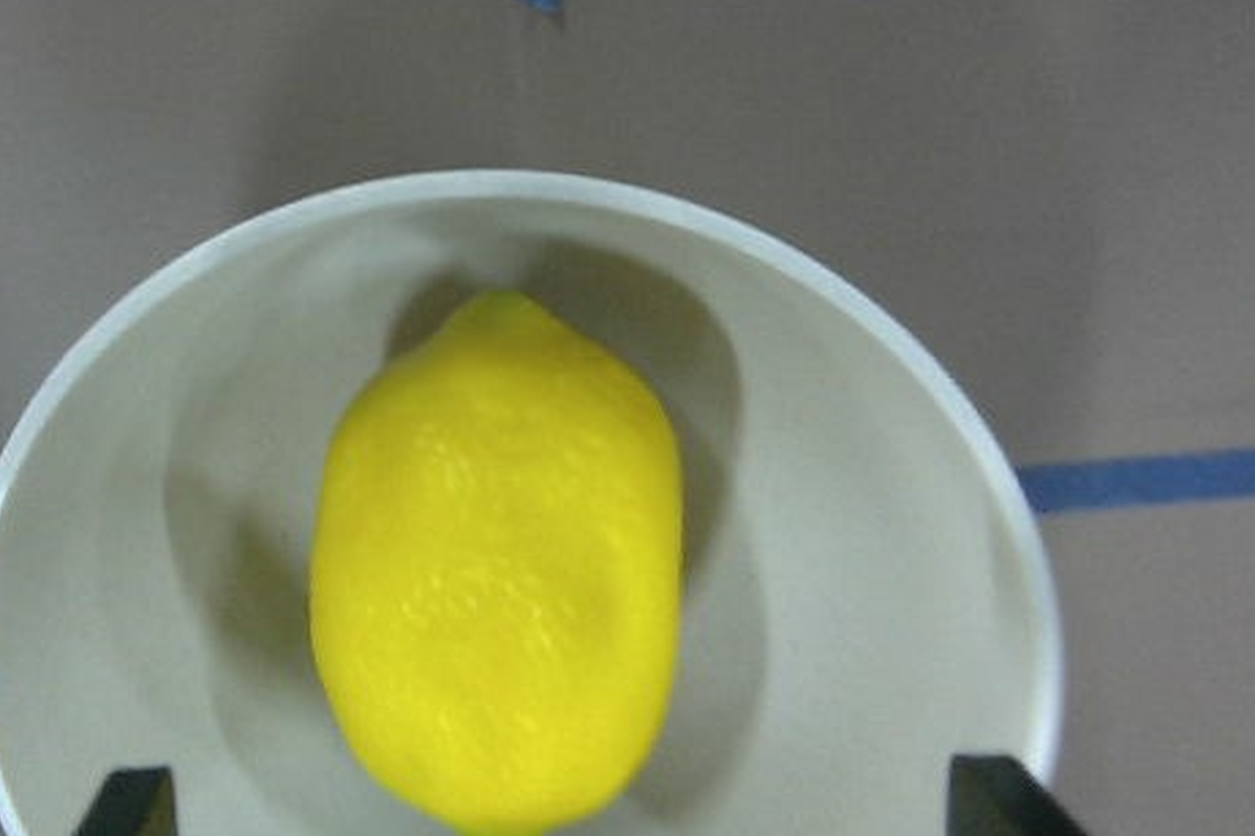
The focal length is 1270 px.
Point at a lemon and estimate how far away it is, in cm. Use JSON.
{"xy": [494, 559], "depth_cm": 18.1}
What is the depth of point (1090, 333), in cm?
22.5
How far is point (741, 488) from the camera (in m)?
0.235
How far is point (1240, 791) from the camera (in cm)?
24.7
